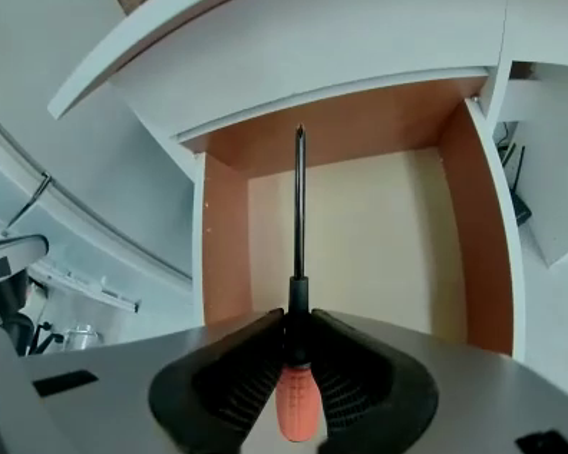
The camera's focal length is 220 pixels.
### How far would I have to move to get from the screwdriver at column 300, row 202 to the surface at column 324, row 234 in a straight line? Reply in plain English.
Between the screwdriver at column 300, row 202 and the surface at column 324, row 234, the distance is 16.4 centimetres.

### How far would I have to move to get from the open drawer at column 481, row 232 to the surface at column 240, row 29 in a straight line? Reply in plain English.
Between the open drawer at column 481, row 232 and the surface at column 240, row 29, the distance is 25.8 centimetres.

### How far would I have to move to get from the surface at column 126, row 171 to the surface at column 323, row 298 in a straight line? Reply in plain English.
Between the surface at column 126, row 171 and the surface at column 323, row 298, the distance is 51.6 centimetres.

### How far would I have to move to get from the surface at column 426, row 131 to the surface at column 406, row 136 in a straight line? Reply in plain English.
Between the surface at column 426, row 131 and the surface at column 406, row 136, the distance is 2.4 centimetres.

### Figure out whether the screwdriver at column 300, row 202 or the open drawer at column 481, row 232 is nearer the camera. Reply in plain English.
In this photo, of the open drawer at column 481, row 232 and the screwdriver at column 300, row 202, the one closer to the camera is the screwdriver.

